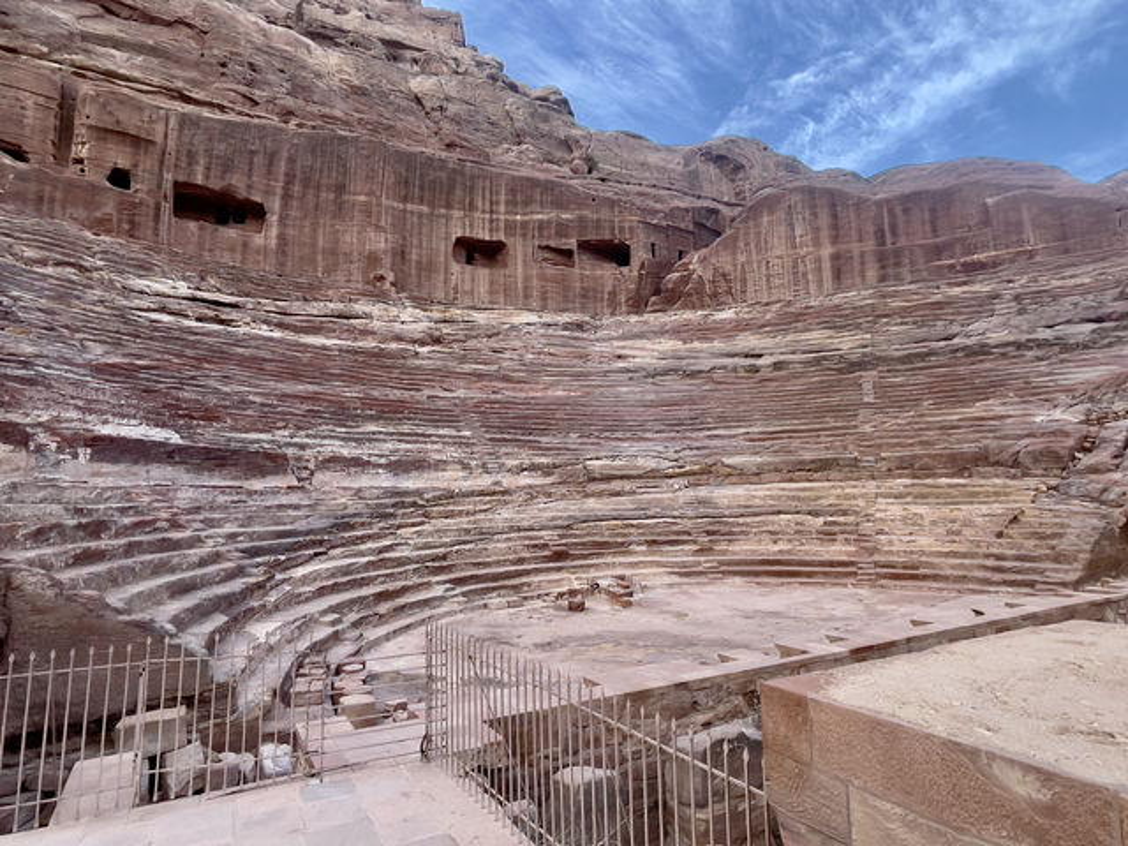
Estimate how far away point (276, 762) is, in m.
4.340
